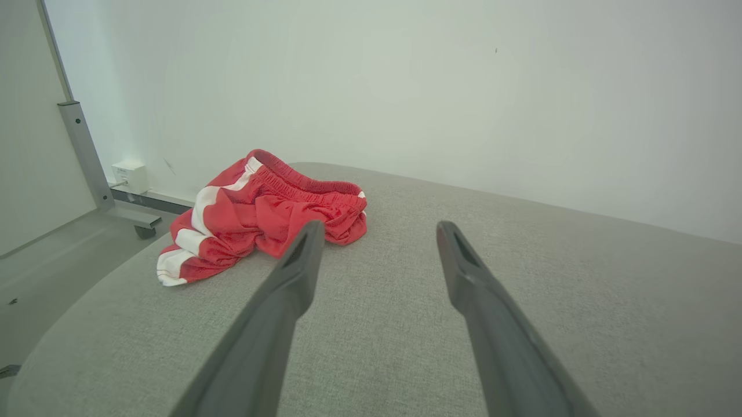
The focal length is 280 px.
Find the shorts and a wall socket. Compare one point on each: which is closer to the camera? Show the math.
Shorts: at (261, 215), depth ≈ 28.1 cm
Wall socket: at (130, 174), depth ≈ 83.6 cm
Compare the depths: 28.1 < 83.6
Closer: shorts
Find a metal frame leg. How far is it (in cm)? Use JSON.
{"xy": [82, 151], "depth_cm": 66.5}
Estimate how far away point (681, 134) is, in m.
0.552
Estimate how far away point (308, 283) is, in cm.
8.3
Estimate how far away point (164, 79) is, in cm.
73.1
